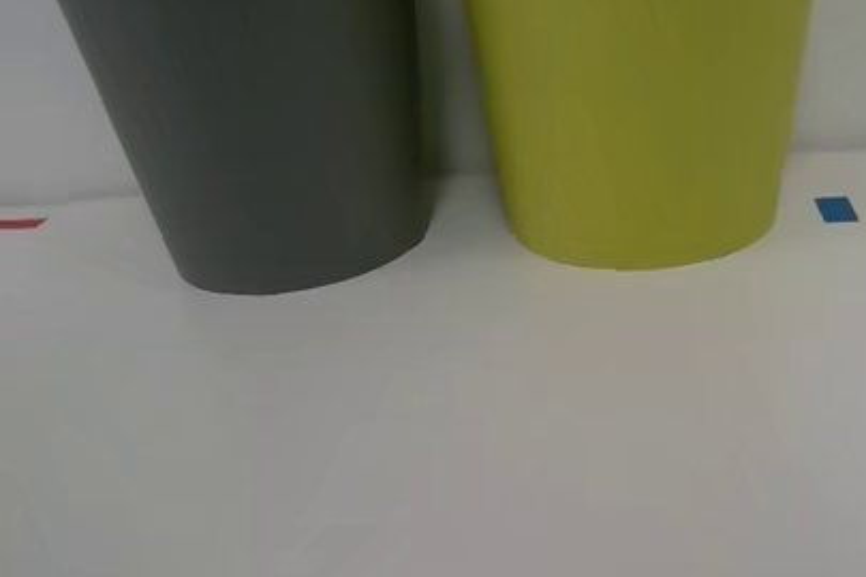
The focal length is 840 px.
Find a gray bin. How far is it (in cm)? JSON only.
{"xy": [246, 11], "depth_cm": 37.6}
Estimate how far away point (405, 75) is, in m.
0.455
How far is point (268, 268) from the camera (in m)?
0.453
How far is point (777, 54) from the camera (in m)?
0.399
